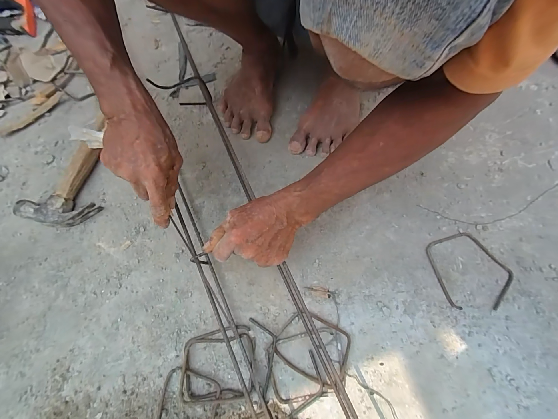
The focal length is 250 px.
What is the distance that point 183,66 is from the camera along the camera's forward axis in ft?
1.782

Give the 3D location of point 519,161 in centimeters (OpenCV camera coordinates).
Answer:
(41.3, -8.2, 43.0)

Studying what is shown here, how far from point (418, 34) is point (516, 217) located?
1.395 ft

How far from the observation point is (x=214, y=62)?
54.1cm

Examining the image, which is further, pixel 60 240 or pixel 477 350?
pixel 60 240

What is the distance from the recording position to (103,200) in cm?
43.8

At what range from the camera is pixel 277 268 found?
0.384 metres

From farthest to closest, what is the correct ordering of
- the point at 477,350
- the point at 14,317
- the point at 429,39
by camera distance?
the point at 14,317 > the point at 477,350 > the point at 429,39

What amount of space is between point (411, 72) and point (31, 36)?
2.842 feet

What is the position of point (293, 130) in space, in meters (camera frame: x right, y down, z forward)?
(0.027, -0.149, 0.476)

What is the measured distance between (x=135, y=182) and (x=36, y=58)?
0.484 metres

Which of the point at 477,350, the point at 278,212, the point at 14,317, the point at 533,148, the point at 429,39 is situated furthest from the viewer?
the point at 533,148

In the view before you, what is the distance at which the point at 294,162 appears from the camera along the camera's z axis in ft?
1.471

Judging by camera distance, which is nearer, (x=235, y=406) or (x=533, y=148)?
(x=235, y=406)

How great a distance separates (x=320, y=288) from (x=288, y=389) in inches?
5.48

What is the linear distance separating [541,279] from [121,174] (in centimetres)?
59.0

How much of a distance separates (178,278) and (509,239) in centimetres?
51.9

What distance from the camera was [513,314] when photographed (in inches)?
13.95

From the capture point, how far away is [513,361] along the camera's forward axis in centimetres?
33.7

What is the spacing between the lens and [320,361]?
33.4 cm

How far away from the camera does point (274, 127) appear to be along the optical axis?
0.471m

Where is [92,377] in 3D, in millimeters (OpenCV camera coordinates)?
(-261, 235, 348)
